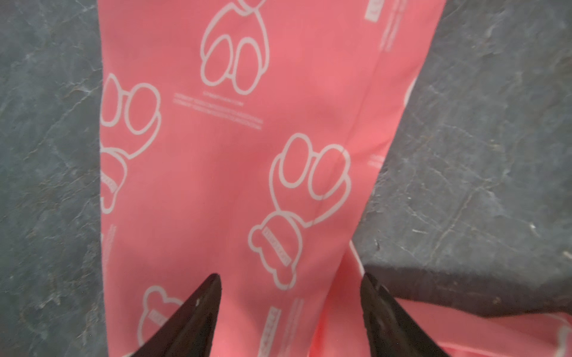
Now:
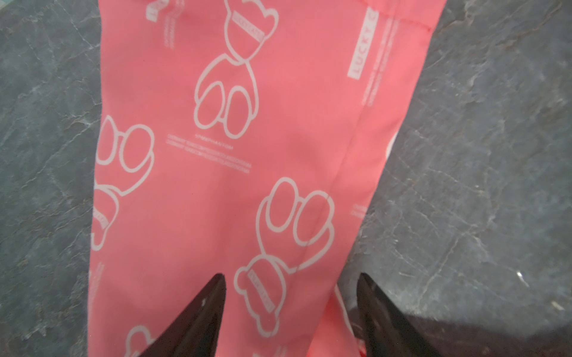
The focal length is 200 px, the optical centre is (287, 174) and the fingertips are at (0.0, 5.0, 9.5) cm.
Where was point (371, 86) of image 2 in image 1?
[389, 28]
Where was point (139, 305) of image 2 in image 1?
[154, 264]
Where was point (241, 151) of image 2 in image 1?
[251, 107]
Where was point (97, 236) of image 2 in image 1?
[106, 199]
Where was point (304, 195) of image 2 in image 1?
[318, 149]
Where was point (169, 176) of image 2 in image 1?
[177, 137]
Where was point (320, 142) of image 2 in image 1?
[334, 96]
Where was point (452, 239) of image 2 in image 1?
[465, 194]
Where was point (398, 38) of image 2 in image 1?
out of view
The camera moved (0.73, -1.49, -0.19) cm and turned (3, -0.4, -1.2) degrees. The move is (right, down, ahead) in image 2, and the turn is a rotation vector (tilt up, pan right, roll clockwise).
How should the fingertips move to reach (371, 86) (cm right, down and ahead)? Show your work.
Same point in image 1: (389, 28)
Lens distortion: small, but non-square pixels can throw off triangulation
Depth by eye ≈ 10.4 cm
Right of the camera ≈ 4.4 cm
Down from the camera ≈ -4.3 cm
From the fingertips = (right, down, depth) − fingertips = (4.4, -4.3, 10.4) − (0.0, 5.0, 9.5) = (4.4, -9.3, 0.9) cm
Between the fingers? no
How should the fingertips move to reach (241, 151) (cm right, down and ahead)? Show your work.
Same point in image 1: (251, 107)
Lens distortion: small, but non-square pixels can throw off triangulation
Depth by eye ≈ 10.8 cm
Right of the camera = (x − centre x) × depth / focal length = (241 − 287) × 10.8 / 200 = -2.5 cm
Down from the camera = (y − centre y) × depth / focal length = (151 − 174) × 10.8 / 200 = -1.2 cm
From the fingertips = (right, down, depth) − fingertips = (-2.5, -1.2, 10.8) − (0.0, 5.0, 9.5) = (-2.5, -6.2, 1.3) cm
Between the fingers? no
